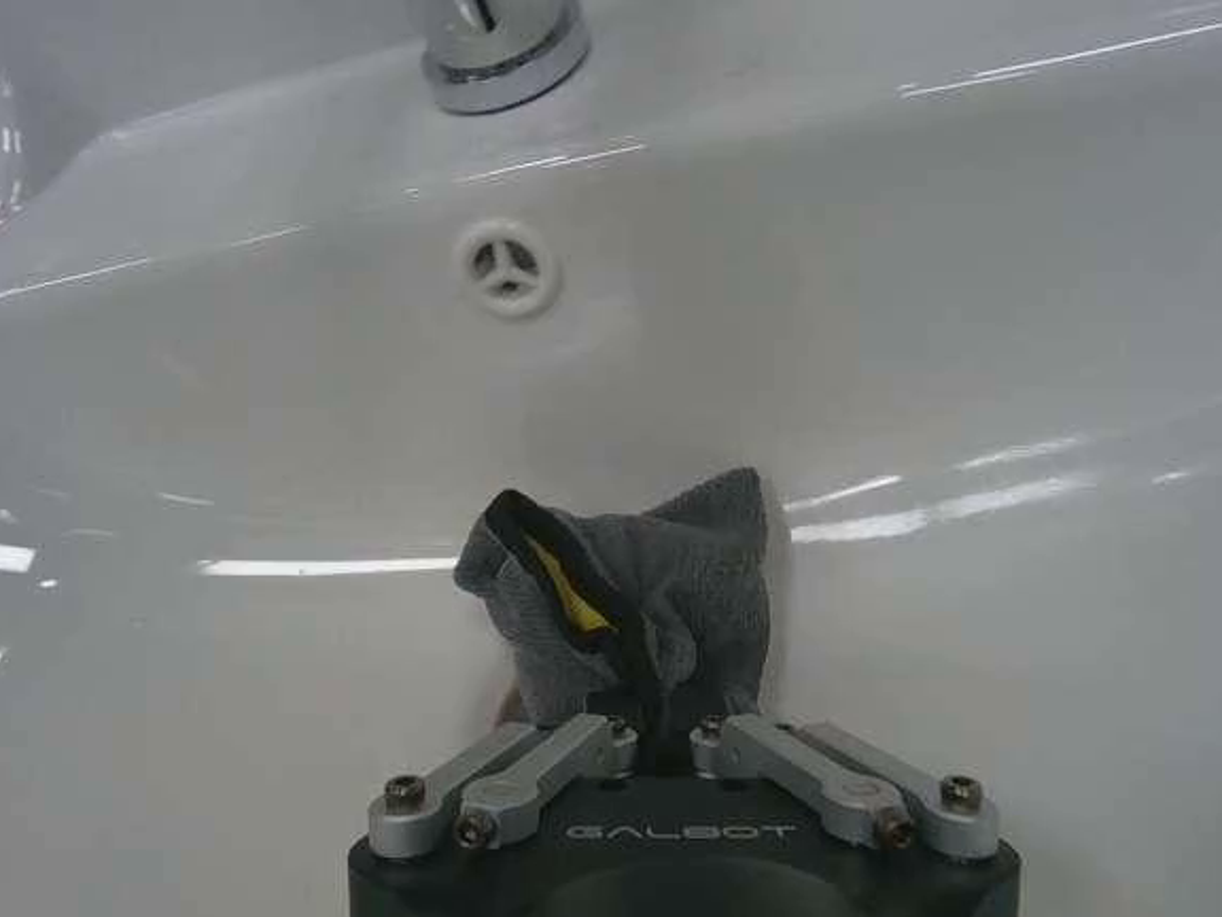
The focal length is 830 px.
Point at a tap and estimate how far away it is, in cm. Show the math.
Location: (505, 43)
Opposite edges: (423, 58), (584, 58)
Apparent size = 584 - 423 = 161 px
Actual size: about 4.8 cm
Distance = focal length * actual size / apparent size = 830 * 4.8 / 161 = 24.7 cm
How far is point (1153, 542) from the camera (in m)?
0.213
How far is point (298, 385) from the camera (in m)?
0.268
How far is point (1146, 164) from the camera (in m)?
0.187
